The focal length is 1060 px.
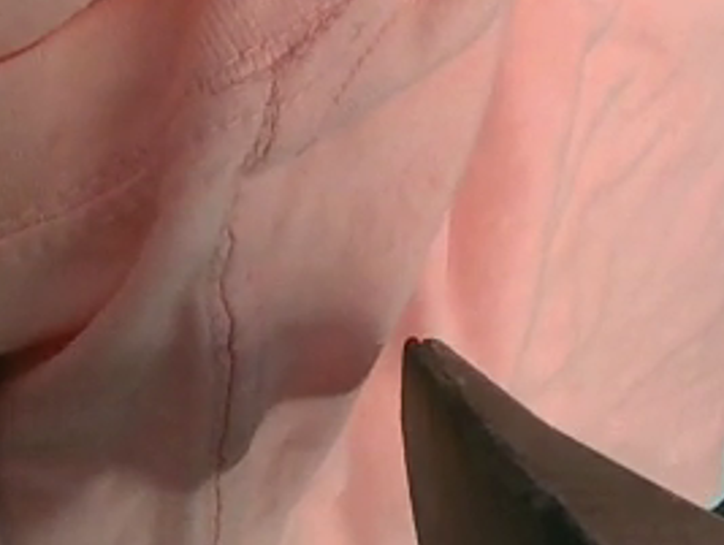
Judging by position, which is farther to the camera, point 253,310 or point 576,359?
point 576,359

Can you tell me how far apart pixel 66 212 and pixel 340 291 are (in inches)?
1.50

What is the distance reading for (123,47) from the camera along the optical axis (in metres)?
0.12

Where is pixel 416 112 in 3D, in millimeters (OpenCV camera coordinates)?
(7, -21, 138)

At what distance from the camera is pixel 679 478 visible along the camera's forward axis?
1.376ft

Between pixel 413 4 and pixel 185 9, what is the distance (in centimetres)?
2.8

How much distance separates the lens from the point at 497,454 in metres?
0.10

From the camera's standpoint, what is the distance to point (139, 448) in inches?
5.33

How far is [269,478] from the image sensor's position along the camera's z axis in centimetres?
14.8

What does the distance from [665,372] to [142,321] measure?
27.5cm

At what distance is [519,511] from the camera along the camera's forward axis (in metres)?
0.09

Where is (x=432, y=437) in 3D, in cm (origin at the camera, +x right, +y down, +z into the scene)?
(0.8, 1.9, 12.5)

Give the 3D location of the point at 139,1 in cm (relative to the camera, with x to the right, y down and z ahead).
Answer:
(-2.7, -3.2, 12.2)

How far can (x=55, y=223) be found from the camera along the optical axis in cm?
12.1

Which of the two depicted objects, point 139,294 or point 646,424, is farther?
point 646,424

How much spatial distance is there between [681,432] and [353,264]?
0.29 m

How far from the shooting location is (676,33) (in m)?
0.28

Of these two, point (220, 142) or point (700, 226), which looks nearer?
point (220, 142)

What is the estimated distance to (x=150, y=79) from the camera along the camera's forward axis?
122mm

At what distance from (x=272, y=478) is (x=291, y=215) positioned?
3.9 centimetres

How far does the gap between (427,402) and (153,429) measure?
35mm

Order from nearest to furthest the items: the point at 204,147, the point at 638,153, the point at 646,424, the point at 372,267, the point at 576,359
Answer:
1. the point at 204,147
2. the point at 372,267
3. the point at 638,153
4. the point at 576,359
5. the point at 646,424

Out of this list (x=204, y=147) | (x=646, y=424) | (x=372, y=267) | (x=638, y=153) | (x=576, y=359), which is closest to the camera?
(x=204, y=147)
